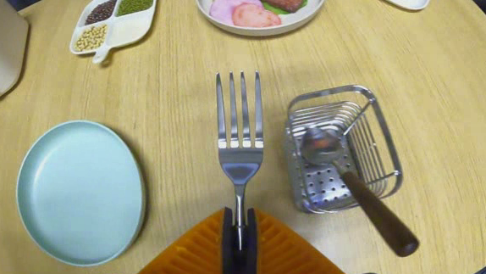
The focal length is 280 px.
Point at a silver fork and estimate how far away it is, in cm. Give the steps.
Location: (246, 161)
Edge pixels: (220, 161), (262, 160)
Size in the image = √((262 - 220)² + (161 - 160)²) = 42 px
Real size ≈ 2.5 cm
Distance from the camera = focal length × real size / size in the image = 280 × 2.5 / 42 = 16.7 cm
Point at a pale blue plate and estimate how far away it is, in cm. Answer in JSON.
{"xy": [81, 180], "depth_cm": 29.9}
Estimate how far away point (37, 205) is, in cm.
27.9
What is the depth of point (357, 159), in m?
0.267
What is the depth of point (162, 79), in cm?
37.2
